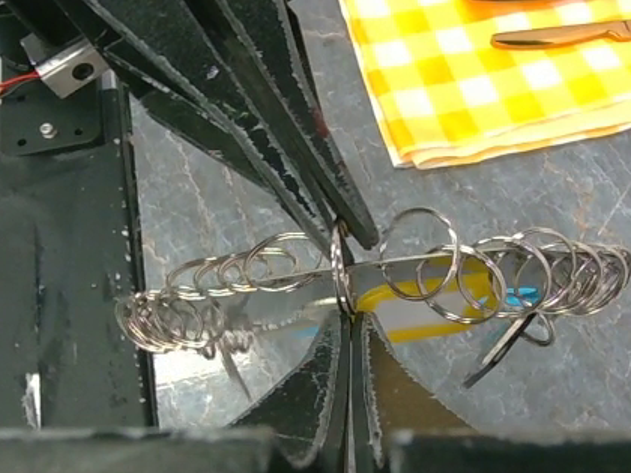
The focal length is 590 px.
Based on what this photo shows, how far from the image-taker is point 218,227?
0.41 meters

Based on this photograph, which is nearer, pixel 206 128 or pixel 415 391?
pixel 415 391

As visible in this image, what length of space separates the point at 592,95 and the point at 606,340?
186mm

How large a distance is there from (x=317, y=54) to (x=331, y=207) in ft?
1.16

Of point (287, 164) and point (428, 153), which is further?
point (428, 153)

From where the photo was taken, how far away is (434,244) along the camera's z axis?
391mm

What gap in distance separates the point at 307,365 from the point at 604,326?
0.32 m

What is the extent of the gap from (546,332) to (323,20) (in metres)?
0.30

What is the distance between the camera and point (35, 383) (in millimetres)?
367

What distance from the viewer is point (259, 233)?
0.40 metres

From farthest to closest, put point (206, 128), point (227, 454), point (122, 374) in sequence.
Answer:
point (122, 374)
point (206, 128)
point (227, 454)

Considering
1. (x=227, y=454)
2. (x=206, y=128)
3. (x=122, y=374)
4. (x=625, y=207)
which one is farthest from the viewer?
(x=625, y=207)

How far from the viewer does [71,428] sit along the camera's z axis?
35.5cm

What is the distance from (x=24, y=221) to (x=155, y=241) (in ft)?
0.30

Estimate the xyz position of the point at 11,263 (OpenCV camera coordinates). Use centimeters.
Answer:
(-20.0, 1.8, 40.1)

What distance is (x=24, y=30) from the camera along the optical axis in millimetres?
425

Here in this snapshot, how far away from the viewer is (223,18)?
12.0 cm

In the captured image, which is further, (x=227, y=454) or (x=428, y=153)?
(x=428, y=153)

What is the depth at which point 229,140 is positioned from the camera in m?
0.16

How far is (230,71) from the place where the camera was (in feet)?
0.40

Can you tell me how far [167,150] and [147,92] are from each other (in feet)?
0.91

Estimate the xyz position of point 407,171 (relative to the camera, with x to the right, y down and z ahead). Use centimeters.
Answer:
(6.6, -4.6, 41.5)

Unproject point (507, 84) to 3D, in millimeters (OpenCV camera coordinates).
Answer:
(145, -115, 435)
